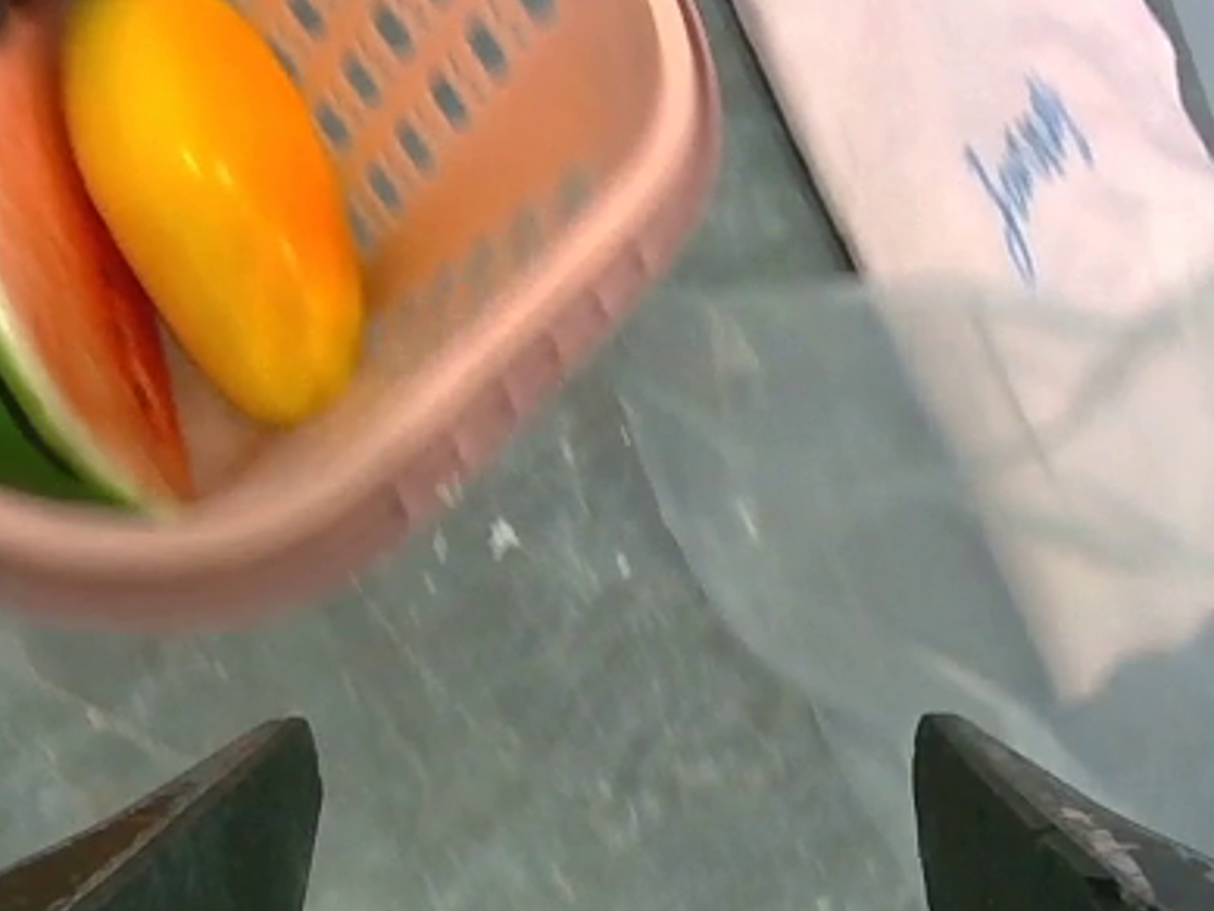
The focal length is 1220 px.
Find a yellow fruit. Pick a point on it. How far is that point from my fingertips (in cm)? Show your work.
Where the fingertips would meet: pixel (608, 739), depth ~ 14.9 cm
Yellow fruit: pixel (210, 179), depth ~ 30.9 cm
Forward = object depth - fingertip depth = 30.9 - 14.9 = 16.0 cm
Right of the fingertips ~ -10.4 cm
Down from the fingertips ~ -12.2 cm
Distance = sqrt(forward**2 + right**2 + down**2) = sqrt(16.0**2 + (-10.4)**2 + (-12.2)**2) = 22.6 cm
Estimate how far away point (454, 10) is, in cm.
29.4
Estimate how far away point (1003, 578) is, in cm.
50.9
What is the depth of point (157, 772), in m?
0.341
